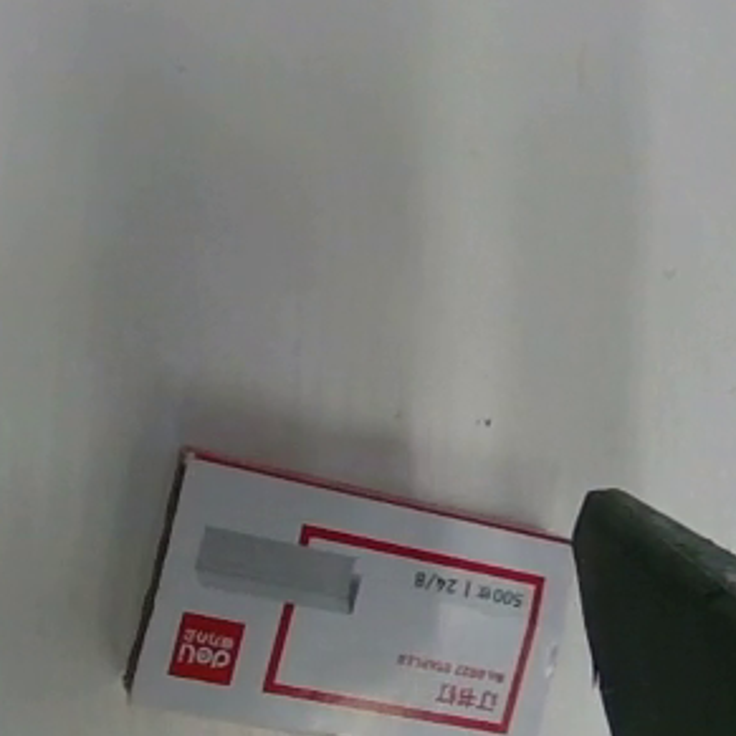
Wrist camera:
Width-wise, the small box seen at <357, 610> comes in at 3.8 cm.
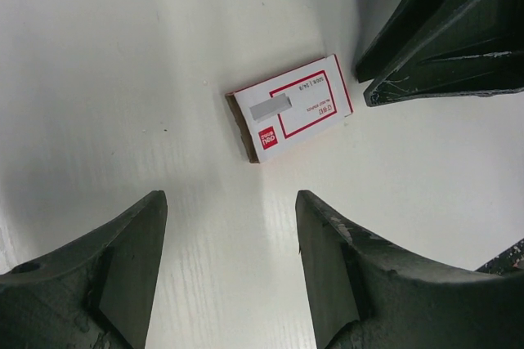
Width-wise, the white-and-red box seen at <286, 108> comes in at 3.8 cm.
